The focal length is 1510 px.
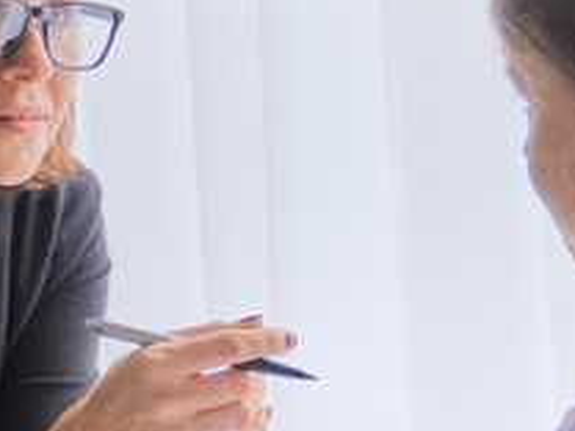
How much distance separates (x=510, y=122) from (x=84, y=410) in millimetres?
595

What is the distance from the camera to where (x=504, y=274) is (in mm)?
1530

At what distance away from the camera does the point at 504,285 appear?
153cm

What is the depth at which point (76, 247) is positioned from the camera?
150cm

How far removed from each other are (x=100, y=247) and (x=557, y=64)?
764 millimetres

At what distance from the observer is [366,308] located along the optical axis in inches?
65.2

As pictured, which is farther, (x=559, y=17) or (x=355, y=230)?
(x=355, y=230)

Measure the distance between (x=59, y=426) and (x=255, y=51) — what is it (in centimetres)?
68

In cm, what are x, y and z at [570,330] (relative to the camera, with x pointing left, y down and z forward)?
(-29, 12, 155)

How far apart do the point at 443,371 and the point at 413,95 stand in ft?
0.95

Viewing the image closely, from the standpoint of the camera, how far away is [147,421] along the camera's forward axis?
43.2 inches

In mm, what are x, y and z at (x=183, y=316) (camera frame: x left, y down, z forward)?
(125, 122, 1814)

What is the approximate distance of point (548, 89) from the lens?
34.8 inches

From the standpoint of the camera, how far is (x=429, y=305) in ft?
5.14

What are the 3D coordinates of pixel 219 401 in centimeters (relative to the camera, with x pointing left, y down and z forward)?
(5, 14, 110)

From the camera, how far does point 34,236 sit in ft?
4.79

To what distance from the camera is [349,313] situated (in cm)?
166

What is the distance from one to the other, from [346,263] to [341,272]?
0.04 ft

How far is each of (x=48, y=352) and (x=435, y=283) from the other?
40cm
